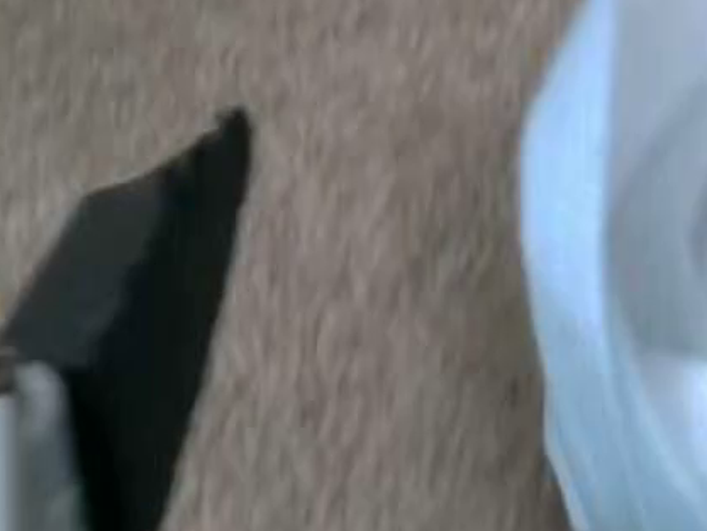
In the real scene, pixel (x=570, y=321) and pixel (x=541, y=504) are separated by 0.8 inches, point to point.
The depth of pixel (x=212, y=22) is 6.8 inches.
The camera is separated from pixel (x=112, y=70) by 6.8 inches.
